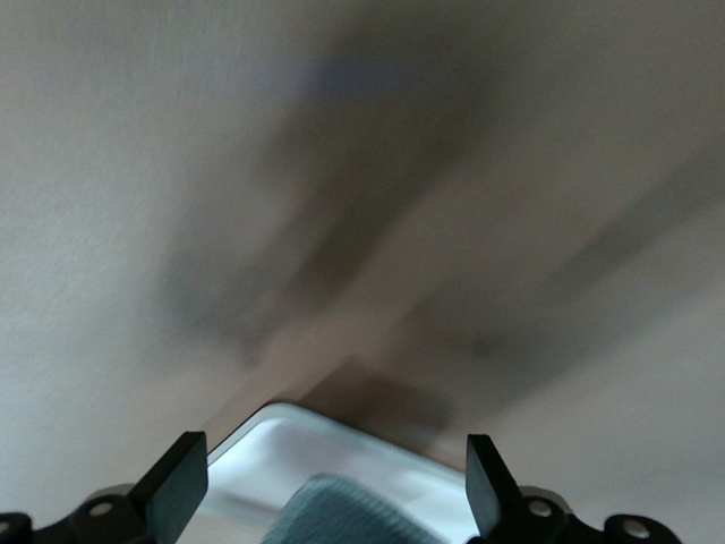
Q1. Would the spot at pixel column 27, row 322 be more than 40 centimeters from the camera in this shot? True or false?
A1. False

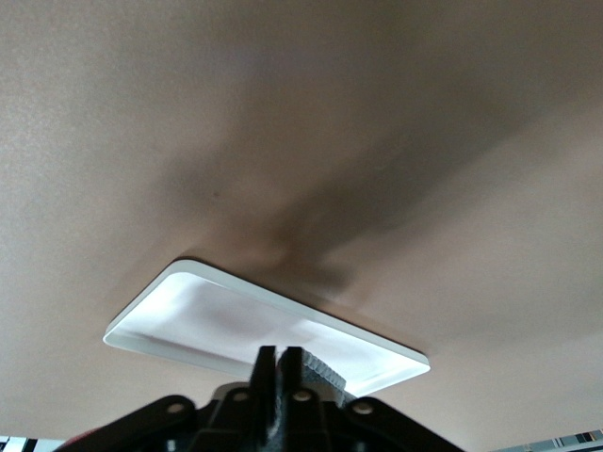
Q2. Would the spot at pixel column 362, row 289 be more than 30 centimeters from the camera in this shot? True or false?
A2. False

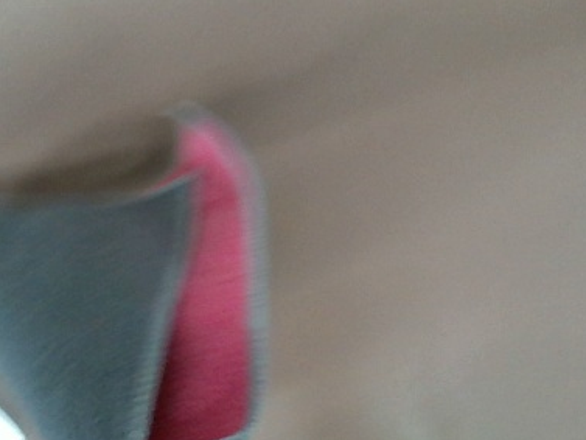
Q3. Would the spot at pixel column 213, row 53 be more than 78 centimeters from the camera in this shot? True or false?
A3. False

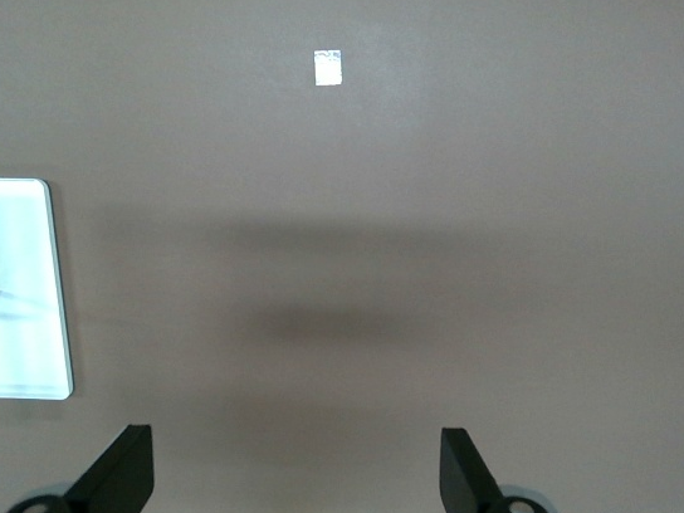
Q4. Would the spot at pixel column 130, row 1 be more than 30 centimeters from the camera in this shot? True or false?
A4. True

